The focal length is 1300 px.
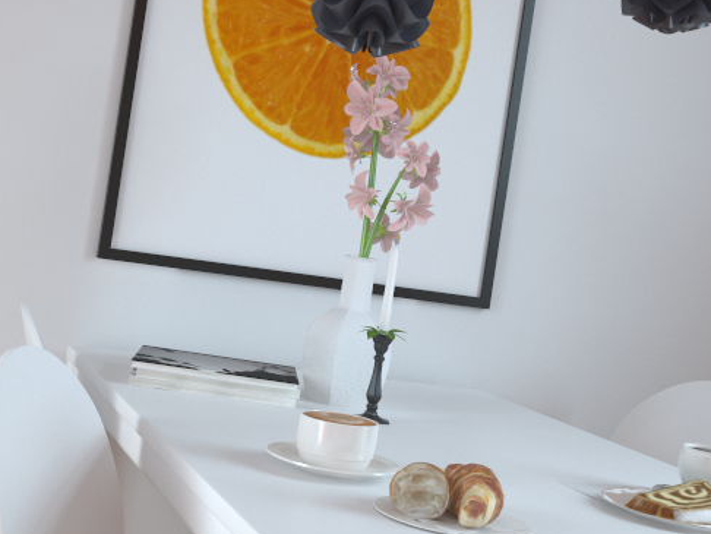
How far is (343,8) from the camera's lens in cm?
173

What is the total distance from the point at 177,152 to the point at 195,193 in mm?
83

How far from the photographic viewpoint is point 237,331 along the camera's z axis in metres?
2.47

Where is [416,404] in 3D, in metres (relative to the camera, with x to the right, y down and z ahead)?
(0.10, 0.24, 2.25)

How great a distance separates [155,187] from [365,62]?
478mm

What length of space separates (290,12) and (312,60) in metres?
0.10

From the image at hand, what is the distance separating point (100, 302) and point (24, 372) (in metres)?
0.91

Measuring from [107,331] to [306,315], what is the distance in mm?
388

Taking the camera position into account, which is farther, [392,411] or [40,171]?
[40,171]

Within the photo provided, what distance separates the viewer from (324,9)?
177cm

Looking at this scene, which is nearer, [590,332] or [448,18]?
[448,18]

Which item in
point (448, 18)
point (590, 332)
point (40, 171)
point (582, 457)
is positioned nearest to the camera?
point (582, 457)

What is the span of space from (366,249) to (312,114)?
454 mm

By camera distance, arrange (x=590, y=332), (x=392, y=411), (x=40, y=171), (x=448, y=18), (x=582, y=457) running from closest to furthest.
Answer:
1. (x=582, y=457)
2. (x=392, y=411)
3. (x=40, y=171)
4. (x=448, y=18)
5. (x=590, y=332)

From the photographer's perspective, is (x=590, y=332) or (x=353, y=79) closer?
(x=353, y=79)

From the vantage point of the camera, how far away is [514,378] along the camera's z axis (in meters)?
2.69

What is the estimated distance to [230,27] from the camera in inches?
94.6

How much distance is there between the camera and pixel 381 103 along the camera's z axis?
209 cm

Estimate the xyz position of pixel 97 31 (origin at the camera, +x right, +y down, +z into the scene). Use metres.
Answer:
(-0.47, -0.43, 2.33)

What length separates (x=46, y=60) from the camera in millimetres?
2299

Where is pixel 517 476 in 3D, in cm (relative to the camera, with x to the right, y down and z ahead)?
(21, 27, 171)

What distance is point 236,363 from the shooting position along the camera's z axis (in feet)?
6.90

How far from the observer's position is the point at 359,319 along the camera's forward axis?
2.09m
